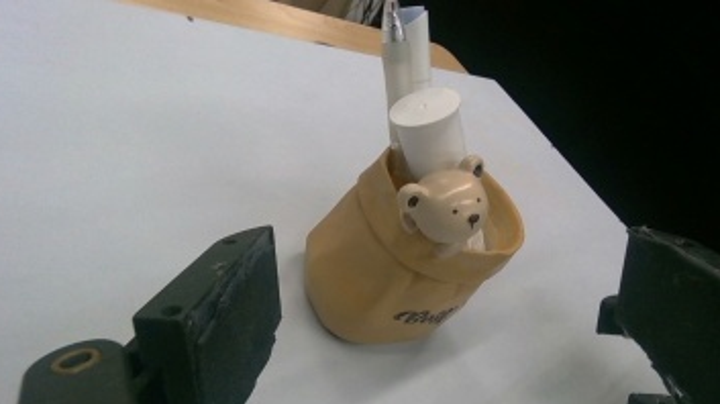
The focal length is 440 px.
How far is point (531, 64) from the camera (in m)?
1.15
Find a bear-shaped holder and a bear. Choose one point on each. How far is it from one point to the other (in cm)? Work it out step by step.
Bear-shaped holder: pixel (386, 290), depth: about 18.5 cm
Bear: pixel (441, 203), depth: about 15.0 cm
Difference in the image plane: about 3.9 cm
Depth difference = 18.5 - 15.0 = 3.5 cm
Total distance = sqrt(difference in the image plane^2 + depth difference^2) = sqrt(3.9^2 + 3.5^2) = 5.2 cm
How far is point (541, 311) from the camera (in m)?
0.32
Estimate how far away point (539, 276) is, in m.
0.34
